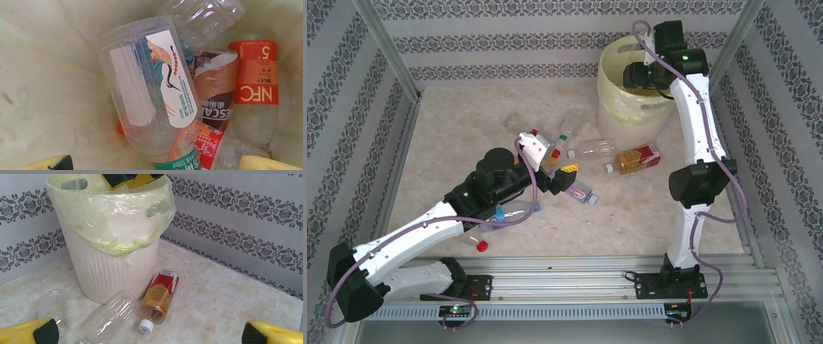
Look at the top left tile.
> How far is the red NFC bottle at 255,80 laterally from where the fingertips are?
11.6 cm to the right, roughly.
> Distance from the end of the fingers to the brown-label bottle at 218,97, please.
Around 21.8 cm to the brown-label bottle at 218,97.
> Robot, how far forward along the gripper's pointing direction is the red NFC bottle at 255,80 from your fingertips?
Still 20.5 cm.
